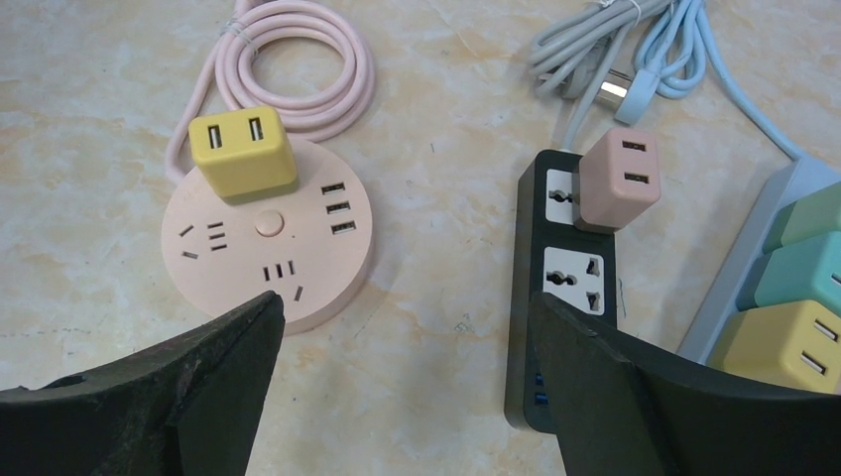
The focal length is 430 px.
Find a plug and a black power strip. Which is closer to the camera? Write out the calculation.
Plug: pixel (240, 148), depth ≈ 18.8 cm
Black power strip: pixel (582, 252), depth ≈ 23.6 cm
Depths: 18.8 < 23.6
Answer: plug
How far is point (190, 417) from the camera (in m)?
0.087
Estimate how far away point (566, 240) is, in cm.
23.7
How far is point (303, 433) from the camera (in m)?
0.218
